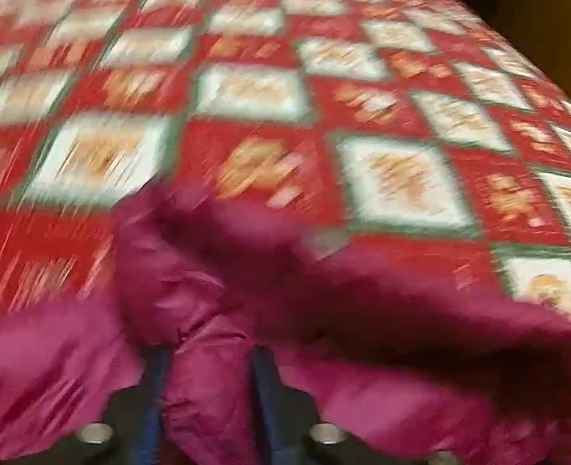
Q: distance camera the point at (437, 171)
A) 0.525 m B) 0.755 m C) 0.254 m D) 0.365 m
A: C) 0.254 m
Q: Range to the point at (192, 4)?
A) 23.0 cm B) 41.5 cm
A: B) 41.5 cm
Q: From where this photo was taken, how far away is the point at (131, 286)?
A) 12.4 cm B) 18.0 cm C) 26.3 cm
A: A) 12.4 cm
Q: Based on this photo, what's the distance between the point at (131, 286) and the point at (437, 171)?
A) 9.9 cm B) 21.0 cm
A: B) 21.0 cm
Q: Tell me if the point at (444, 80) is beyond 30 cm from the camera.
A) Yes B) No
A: A) Yes
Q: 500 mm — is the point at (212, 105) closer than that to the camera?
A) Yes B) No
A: A) Yes
